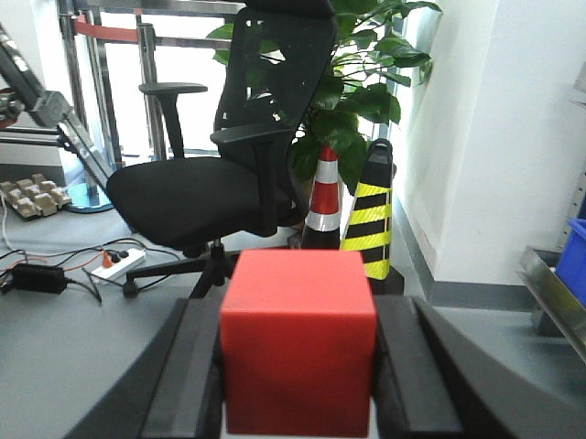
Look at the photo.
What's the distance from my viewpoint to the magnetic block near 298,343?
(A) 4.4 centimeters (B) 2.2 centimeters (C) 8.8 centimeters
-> C
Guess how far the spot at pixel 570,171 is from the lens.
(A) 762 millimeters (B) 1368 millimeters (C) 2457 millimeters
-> B
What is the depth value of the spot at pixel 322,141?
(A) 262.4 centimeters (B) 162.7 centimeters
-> B
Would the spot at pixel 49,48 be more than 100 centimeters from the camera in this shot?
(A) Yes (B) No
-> A
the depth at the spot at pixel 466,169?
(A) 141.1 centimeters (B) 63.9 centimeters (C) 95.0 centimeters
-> A
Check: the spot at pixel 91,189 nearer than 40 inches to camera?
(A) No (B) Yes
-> A
